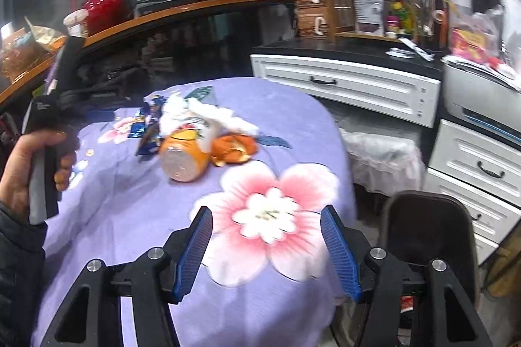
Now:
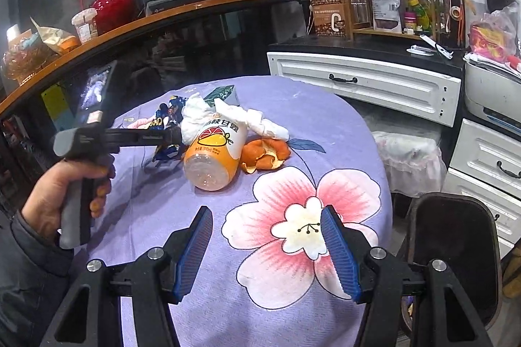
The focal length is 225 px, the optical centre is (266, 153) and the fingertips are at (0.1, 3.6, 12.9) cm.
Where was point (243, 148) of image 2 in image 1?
[213, 143]
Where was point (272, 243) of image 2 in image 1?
[232, 228]
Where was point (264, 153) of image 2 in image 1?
[232, 148]
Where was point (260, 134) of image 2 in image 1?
[230, 131]
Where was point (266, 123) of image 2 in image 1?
[236, 121]
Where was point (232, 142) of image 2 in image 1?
[203, 137]
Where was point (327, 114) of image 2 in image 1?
[298, 113]
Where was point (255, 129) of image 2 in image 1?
[225, 126]
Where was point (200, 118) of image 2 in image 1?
[179, 115]
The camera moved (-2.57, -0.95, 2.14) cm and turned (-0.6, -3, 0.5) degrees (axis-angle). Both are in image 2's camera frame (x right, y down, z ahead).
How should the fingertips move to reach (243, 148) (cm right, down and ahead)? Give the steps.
Match in image 1: (213, 143)
Lens distortion: small
Corrected for the turn = (213, 143) rotated by (0.6, 3, -0.5) degrees = (225, 141)
Parallax in x = 225 - 243 = -18 px
Pixels from centre = 225 - 266 = -41 px
Depth = (focal length * move right - pixels from centre * move ahead) / parallax = (225 * (-2.57) - (-41) * 2.14) / (-18) = (-578.25 - (-87.74)) / (-18) = -490.51 / (-18) = 27.3 cm
Right of the camera = (x - centre x) * depth / focal length = (243 - 266) * 27.3 / 225 = -2.8 cm
Down from the camera = (y - centre y) * depth / focal length = (148 - 153) * 27.3 / 225 = -0.6 cm
Offset = (right, down, depth) - fingertips = (-2.8, -0.6, 27.3) - (0.1, 3.6, 12.9) = (-2.9, -4.2, 14.4) cm
Between the fingers? no
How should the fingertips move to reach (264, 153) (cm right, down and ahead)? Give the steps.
Match in image 1: (232, 148)
Lens distortion: small
Corrected for the turn = (232, 148) rotated by (0.6, 3, -0.5) degrees = (244, 146)
Parallax in x = 244 - 264 = -20 px
Pixels from centre = 244 - 266 = -22 px
Depth = (focal length * move right - pixels from centre * move ahead) / parallax = (225 * (-2.57) - (-22) * 2.14) / (-20) = (-578.25 - (-47.08)) / (-20) = -531.17 / (-20) = 26.6 cm
Right of the camera = (x - centre x) * depth / focal length = (264 - 266) * 26.6 / 225 = -0.2 cm
Down from the camera = (y - centre y) * depth / focal length = (153 - 153) * 26.6 / 225 = 0.0 cm
Offset = (right, down, depth) - fingertips = (-0.2, 0.0, 26.6) - (0.1, 3.6, 12.9) = (-0.3, -3.6, 13.7) cm
Between the fingers? no
